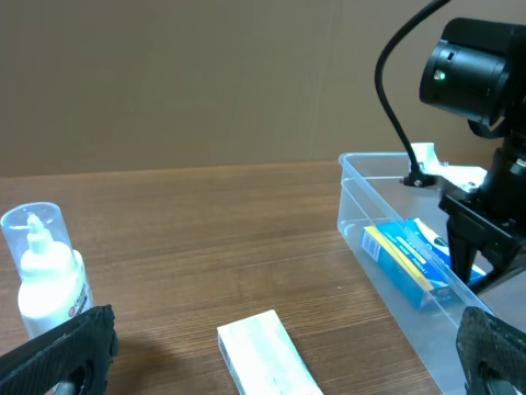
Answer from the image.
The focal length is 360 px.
Does the right side of the frame lie nearer to the blue box @ (x=393, y=240) than the left side does?
=> Yes.
Within the frame, could more equal-width items be lined up side by side to the left of the blue box @ (x=393, y=240) than to its right?
=> Yes.
Which side of the white bottle @ (x=55, y=297) would you tap to send it away from the middle of the picture, right or left?
=> Right.
Where, left or right, would the white bottle @ (x=55, y=297) be in a top-bottom flipped copy of the picture?
=> Left.
